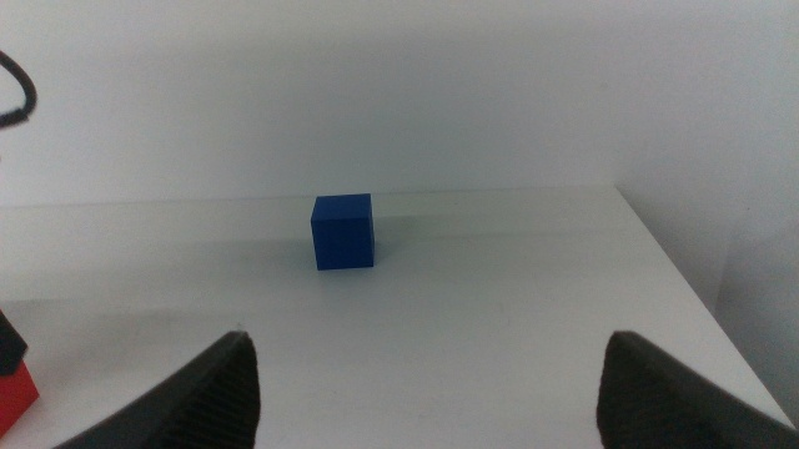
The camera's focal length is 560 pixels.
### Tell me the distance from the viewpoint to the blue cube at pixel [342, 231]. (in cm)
approx. 48.9 cm

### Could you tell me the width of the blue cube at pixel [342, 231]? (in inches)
approx. 2.0 in

